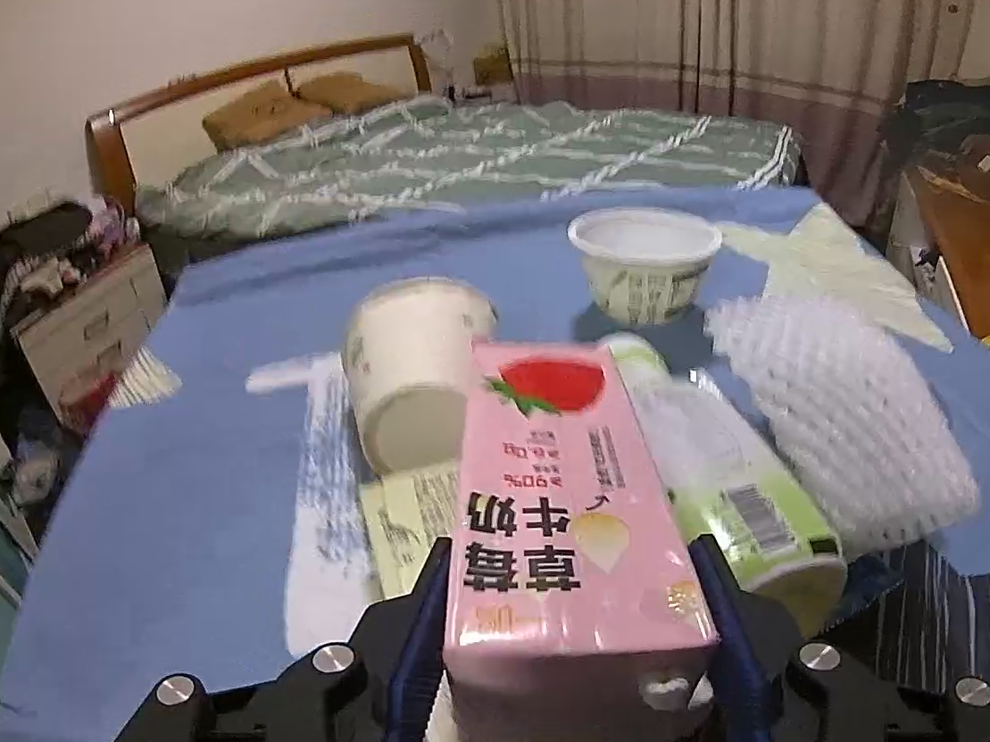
The real-world width of the paper cup seen at 644,260 is close to 7.3 centimetres.
Of the paper cup seen at 644,260 and the pink milk carton, the one farther from the camera is the paper cup.
